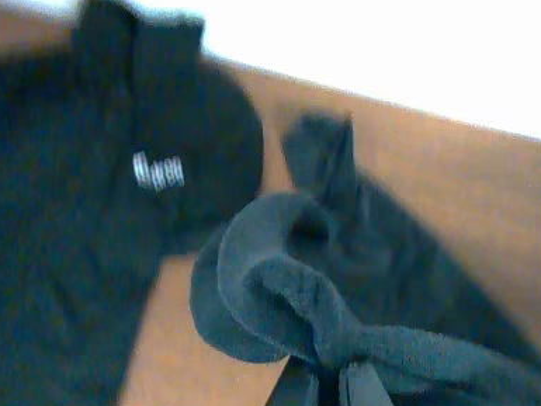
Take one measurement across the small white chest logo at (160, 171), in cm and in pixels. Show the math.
Physical size ≈ 4.5 cm
Edge pixels: (134, 171), (181, 171)
Apparent size = 181 - 134 = 47 px
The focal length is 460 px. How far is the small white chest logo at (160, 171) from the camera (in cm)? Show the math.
Distance = focal length · physical size / apparent size = 460 · 4.5 / 47 = 44.0 cm
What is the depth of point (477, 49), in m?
0.45
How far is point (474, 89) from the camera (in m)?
0.49
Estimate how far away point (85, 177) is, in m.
0.43
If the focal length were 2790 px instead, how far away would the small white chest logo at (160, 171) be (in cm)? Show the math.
Distance = focal length · physical size / apparent size = 2790 · 4.5 / 47 = 267.1 cm
